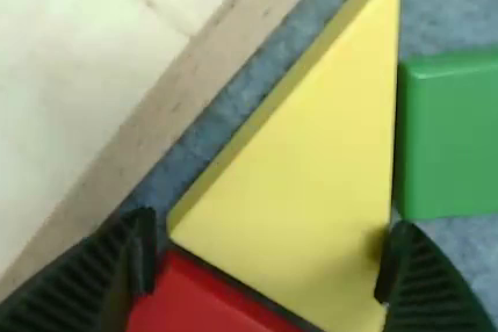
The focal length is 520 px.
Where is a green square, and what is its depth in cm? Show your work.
Location: (470, 132)
Opposite edges: (470, 49), (470, 215)
Span in the image = 215 − 49 = 166 px
Physical span ≈ 3.6 cm
Distance = focal length × physical span ÷ span in the image = 520 × 3.6 ÷ 166 = 11.3 cm
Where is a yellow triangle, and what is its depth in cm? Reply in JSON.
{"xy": [314, 171], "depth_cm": 11.1}
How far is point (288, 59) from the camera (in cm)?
11.1
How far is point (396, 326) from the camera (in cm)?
8.6
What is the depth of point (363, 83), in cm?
10.2
